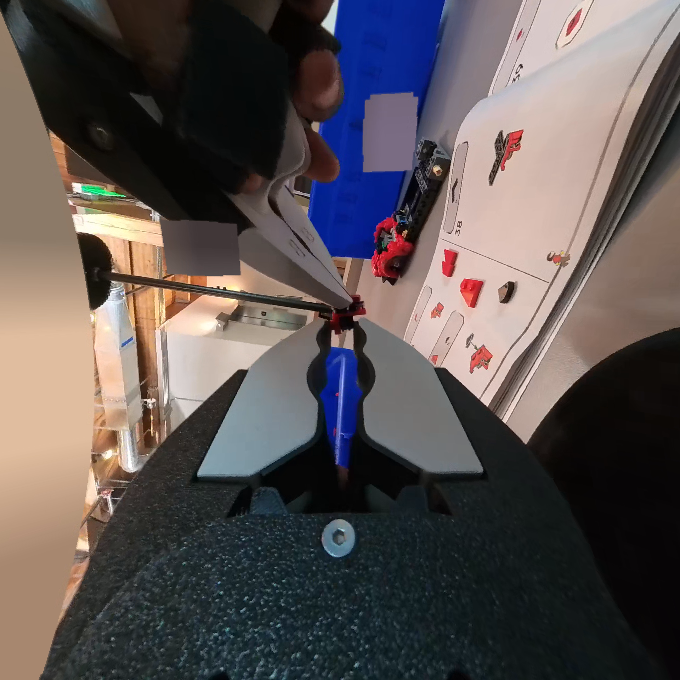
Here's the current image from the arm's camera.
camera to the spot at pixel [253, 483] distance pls Approximately 6.3 cm
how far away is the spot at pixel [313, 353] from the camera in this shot Approximately 10.2 cm
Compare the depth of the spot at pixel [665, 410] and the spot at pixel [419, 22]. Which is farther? The spot at pixel [419, 22]
